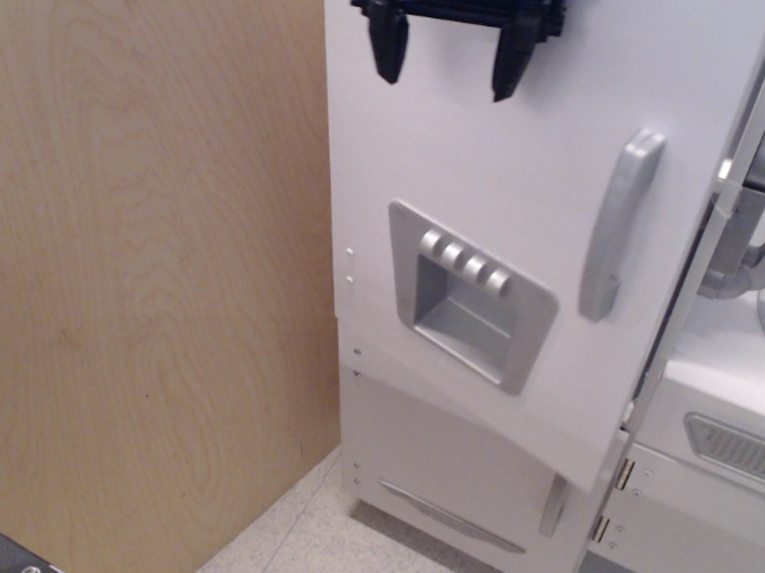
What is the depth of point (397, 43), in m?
0.404
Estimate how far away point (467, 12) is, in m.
0.381
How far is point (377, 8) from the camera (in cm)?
38.1
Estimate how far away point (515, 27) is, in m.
0.369
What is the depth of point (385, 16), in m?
0.383
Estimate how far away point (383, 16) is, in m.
0.384
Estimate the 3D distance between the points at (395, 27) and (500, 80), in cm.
5.8
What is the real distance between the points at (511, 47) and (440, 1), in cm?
3.9
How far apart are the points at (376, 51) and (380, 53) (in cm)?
0.2
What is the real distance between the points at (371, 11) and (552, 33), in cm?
8.5
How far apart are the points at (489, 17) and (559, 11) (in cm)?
3.1
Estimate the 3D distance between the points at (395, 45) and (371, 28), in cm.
1.5
